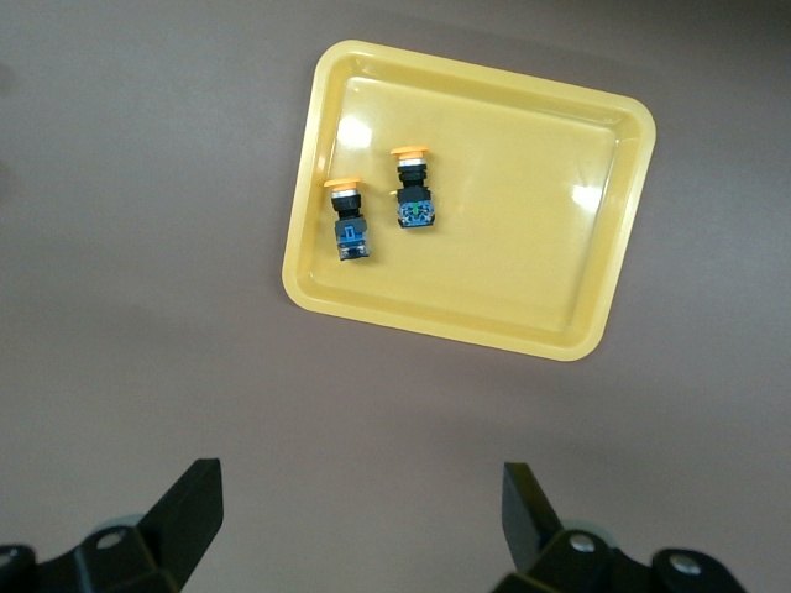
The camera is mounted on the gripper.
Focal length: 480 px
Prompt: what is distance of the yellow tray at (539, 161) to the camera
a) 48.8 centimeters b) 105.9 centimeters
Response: a)

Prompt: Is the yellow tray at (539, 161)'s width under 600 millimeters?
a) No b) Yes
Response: b)

